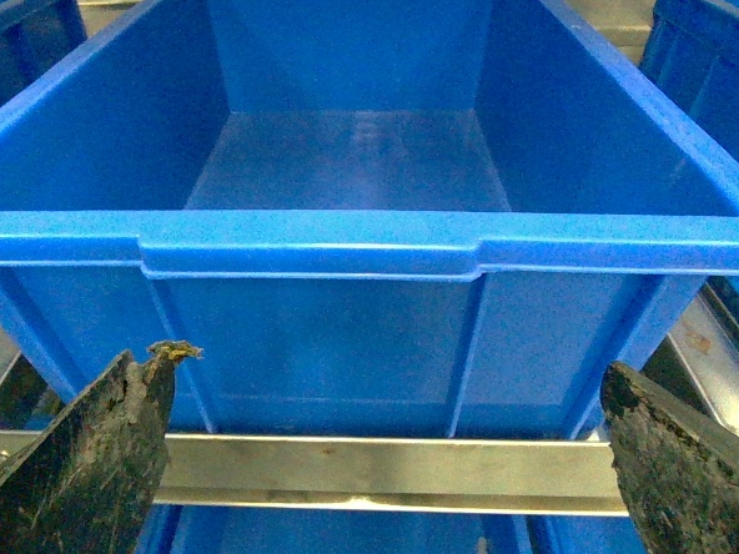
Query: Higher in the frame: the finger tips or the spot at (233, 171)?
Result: the spot at (233, 171)
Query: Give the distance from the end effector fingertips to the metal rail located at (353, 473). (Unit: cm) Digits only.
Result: 20.5
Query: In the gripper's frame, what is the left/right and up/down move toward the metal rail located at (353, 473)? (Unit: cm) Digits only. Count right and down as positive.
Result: -0.4, 17.5
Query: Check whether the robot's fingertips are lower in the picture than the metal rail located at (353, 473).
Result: no
